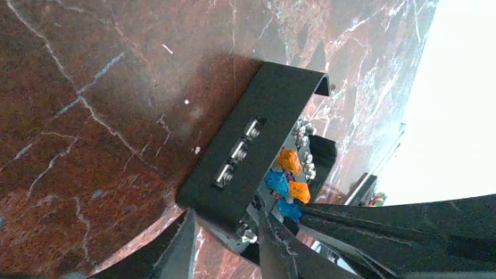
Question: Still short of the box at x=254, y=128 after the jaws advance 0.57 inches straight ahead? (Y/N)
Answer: Y

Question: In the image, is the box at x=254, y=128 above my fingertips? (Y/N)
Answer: Y

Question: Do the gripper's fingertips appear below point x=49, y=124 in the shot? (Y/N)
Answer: Y

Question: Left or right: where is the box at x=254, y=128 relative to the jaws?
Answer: right

